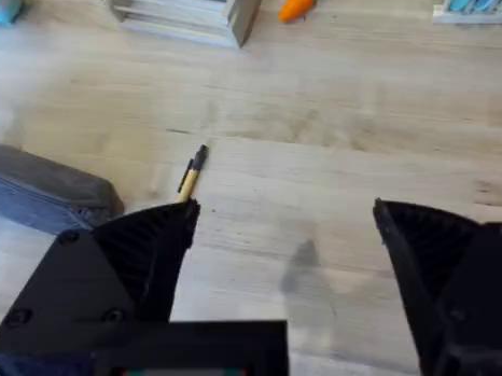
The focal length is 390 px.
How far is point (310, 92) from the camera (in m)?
0.490
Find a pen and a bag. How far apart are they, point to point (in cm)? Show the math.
Pen: at (192, 173), depth ≈ 47.3 cm
Bag: at (21, 188), depth ≈ 41.4 cm
Offset in the image plane ≈ 16.8 cm
Depth offset = 47.3 - 41.4 = 5.9 cm
Total distance = sqrt(offset in the image plane^2 + depth offset^2) = sqrt(16.8^2 + 5.9^2) = 17.8 cm
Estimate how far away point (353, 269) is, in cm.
42.4
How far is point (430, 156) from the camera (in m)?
0.447
